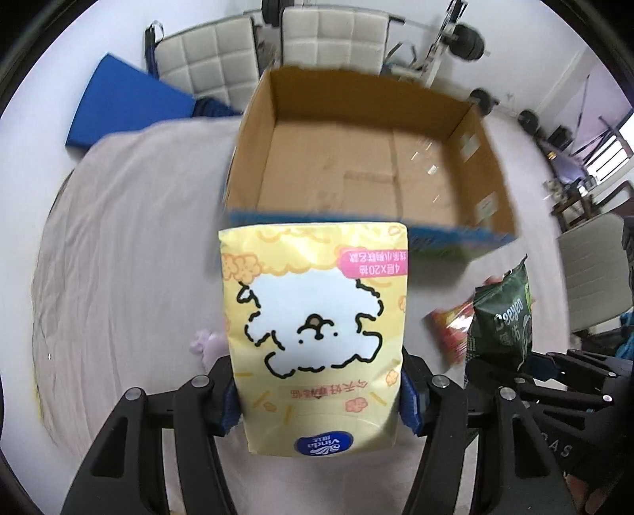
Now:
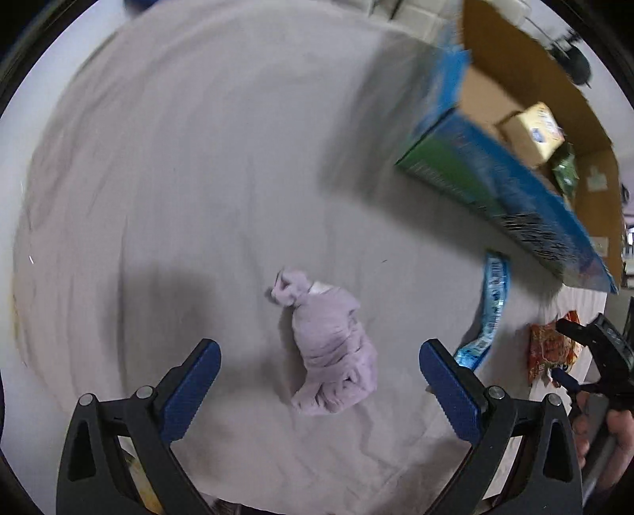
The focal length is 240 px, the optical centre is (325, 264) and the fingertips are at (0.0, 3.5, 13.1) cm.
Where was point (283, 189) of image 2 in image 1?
[187, 281]
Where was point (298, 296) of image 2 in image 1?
[203, 343]
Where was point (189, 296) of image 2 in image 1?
[154, 360]
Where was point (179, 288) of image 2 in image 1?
[147, 356]
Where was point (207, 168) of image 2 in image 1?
[146, 276]
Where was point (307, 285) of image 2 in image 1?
[207, 335]
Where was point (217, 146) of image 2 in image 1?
[149, 260]
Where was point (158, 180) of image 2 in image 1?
[121, 290]
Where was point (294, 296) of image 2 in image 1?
[201, 344]
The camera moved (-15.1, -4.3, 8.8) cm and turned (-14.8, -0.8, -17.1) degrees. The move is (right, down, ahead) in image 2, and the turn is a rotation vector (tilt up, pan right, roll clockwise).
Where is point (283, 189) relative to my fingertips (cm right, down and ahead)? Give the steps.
In image 1: (187, 281)
Lens distortion: too large to triangulate
Depth by eye ~ 22.7 cm
Right of the camera ~ -4.1 cm
Down from the camera ~ -7.4 cm
Offset = (right, down, depth) - fingertips = (-4.1, -7.4, 22.7) - (0.0, 3.5, 13.1) = (-4.1, -10.9, 9.6) cm
Would the fingertips close on that exact spot? no
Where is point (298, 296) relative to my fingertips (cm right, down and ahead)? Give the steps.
In image 1: (203, 343)
Lens distortion: too large to triangulate
Depth by eye ~ 22.0 cm
Right of the camera = (x - centre x) * depth / focal length = (298 - 325) * 22.0 / 240 = -2.5 cm
Down from the camera = (y - centre y) * depth / focal length = (296 - 264) * 22.0 / 240 = 2.9 cm
Offset = (right, down, depth) - fingertips = (-2.5, 2.9, 22.0) - (0.0, 3.5, 13.1) = (-2.5, -0.6, 8.9) cm
Would the fingertips close on that exact spot? no
